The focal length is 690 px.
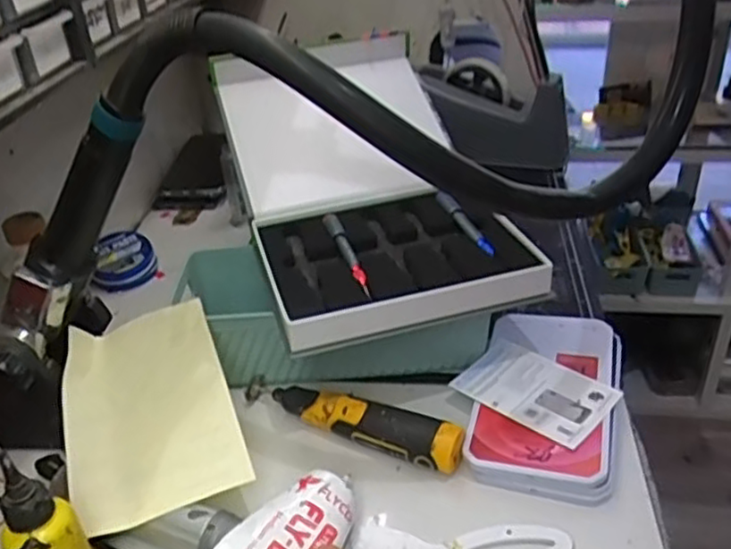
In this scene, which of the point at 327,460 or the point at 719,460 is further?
the point at 719,460

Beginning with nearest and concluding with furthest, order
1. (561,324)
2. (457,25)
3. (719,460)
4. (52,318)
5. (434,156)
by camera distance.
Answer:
1. (434,156)
2. (52,318)
3. (561,324)
4. (457,25)
5. (719,460)

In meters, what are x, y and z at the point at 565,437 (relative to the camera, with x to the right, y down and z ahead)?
(0.130, 0.106, 0.448)

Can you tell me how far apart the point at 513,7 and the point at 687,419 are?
105.5cm

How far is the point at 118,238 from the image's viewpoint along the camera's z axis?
0.691 meters

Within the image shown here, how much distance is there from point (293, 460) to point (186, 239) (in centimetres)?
39.0

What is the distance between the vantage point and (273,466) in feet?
1.537

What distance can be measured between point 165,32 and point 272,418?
277mm

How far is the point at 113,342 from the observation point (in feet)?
1.608

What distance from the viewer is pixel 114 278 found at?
0.664 m

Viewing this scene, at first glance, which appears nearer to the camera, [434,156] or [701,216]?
[434,156]

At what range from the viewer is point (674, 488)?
4.510ft

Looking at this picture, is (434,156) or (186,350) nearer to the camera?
(434,156)

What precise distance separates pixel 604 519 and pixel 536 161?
0.552m

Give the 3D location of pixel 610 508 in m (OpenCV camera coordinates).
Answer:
(0.151, 0.144, 0.423)

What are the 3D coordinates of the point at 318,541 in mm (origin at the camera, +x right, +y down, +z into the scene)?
(-26, 149, 383)

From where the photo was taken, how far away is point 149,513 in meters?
0.400

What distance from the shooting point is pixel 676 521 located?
130.8cm

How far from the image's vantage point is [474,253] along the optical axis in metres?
0.507

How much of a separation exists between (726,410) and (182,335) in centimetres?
143.0

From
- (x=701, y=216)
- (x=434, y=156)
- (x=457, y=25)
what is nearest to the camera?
(x=434, y=156)

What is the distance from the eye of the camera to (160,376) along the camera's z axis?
466mm

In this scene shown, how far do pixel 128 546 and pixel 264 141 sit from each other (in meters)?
0.324
